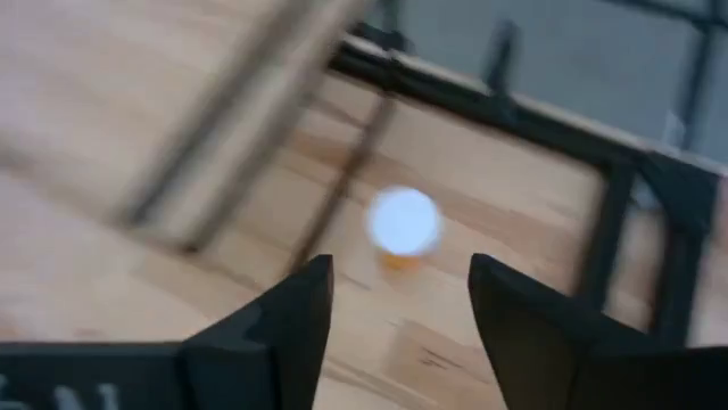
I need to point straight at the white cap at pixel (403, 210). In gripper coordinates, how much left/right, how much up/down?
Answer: Right: 1.2 cm / down: 3.1 cm
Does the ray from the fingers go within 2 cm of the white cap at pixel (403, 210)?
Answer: No
